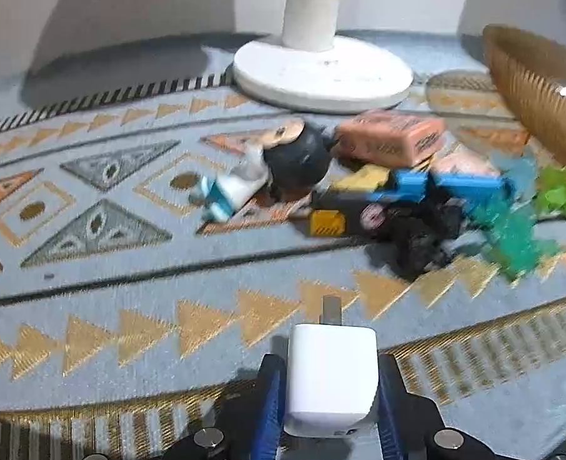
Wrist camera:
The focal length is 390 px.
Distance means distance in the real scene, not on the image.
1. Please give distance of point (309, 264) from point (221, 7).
approx. 31.7 centimetres
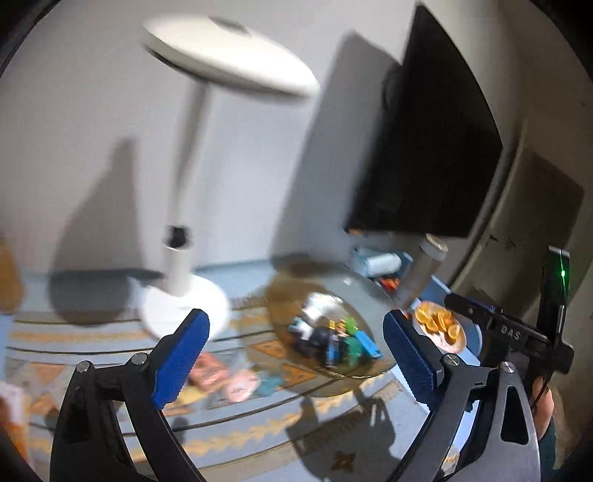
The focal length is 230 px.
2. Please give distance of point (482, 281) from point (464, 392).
approx. 239.2 centimetres
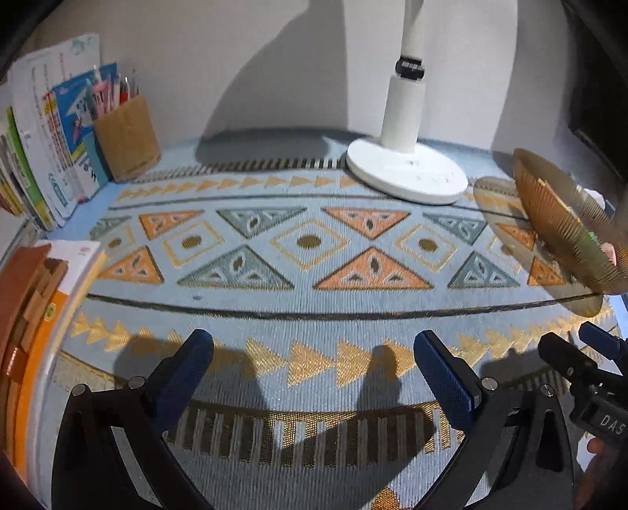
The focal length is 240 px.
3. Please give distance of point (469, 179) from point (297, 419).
approx. 34.8 centimetres
